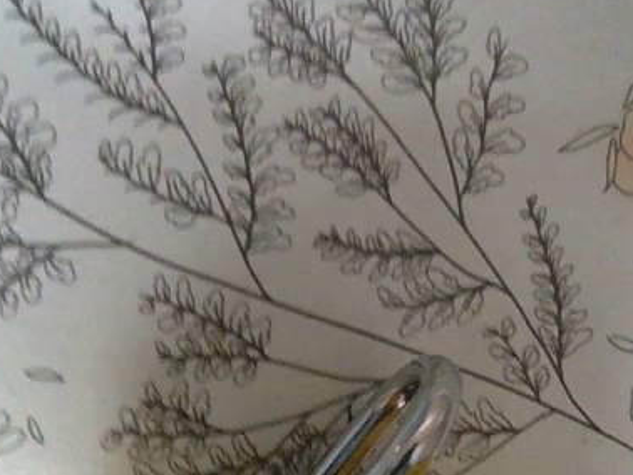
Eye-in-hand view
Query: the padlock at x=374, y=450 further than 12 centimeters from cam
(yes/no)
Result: No
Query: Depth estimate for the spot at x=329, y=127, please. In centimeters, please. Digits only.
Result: 9.1
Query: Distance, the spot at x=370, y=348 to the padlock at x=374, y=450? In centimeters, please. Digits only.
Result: 1.4
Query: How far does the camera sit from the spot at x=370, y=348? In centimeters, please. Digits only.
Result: 9.4
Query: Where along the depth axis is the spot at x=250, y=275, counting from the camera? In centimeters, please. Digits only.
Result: 9.1
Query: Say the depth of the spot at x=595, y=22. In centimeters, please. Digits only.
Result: 9.5
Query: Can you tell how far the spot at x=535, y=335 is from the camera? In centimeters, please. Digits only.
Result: 9.8
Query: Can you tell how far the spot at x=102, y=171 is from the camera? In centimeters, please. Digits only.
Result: 8.7
